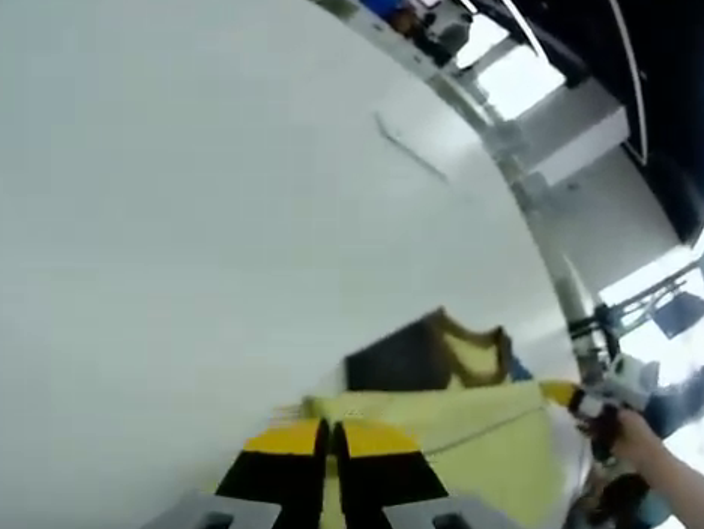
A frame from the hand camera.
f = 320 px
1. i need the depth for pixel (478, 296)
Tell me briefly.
The depth of pixel (478, 296) is 33.3cm.
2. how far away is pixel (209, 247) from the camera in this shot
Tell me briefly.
The z-distance from the camera to pixel (209, 247) is 14.2cm.
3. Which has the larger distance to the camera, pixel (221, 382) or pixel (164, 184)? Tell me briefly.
Out of pixel (221, 382) and pixel (164, 184), the one further from the camera is pixel (164, 184).
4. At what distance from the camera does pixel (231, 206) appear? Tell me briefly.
The camera is separated from pixel (231, 206) by 16.2cm.
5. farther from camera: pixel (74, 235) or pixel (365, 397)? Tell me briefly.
Depth comparison of pixel (74, 235) and pixel (365, 397): the farther is pixel (365, 397).
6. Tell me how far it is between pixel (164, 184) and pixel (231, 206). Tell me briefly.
Taking depth into account, pixel (164, 184) and pixel (231, 206) are 4.0cm apart.
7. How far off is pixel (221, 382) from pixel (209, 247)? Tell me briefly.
Taking depth into account, pixel (209, 247) and pixel (221, 382) are 6.4cm apart.
